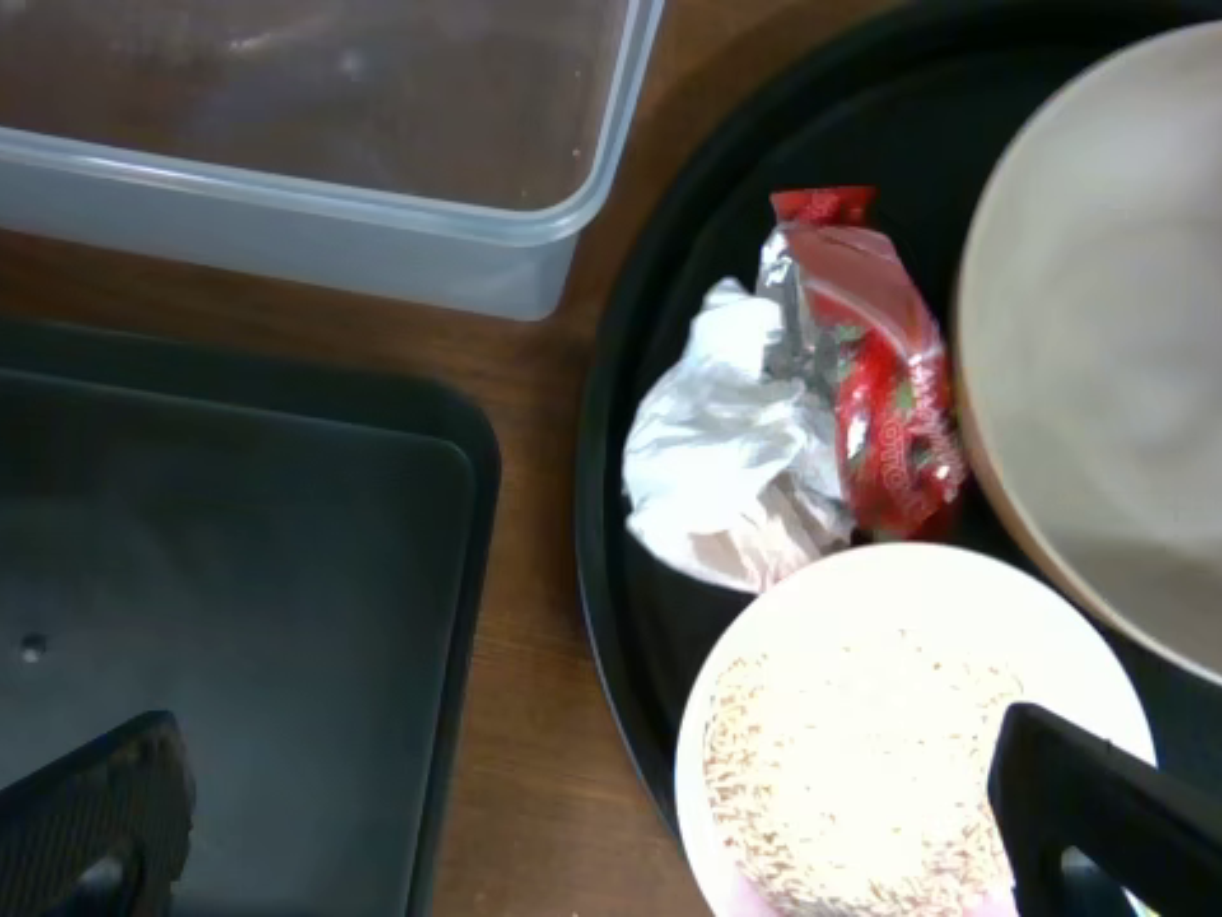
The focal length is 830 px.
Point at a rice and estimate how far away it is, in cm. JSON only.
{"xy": [854, 727], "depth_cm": 22.4}
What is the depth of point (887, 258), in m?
0.241
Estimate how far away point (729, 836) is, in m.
0.216
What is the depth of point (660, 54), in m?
0.296
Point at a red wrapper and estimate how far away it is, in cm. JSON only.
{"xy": [905, 469], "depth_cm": 23.8}
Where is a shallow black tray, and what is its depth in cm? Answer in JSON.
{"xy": [897, 113], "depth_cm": 29.3}
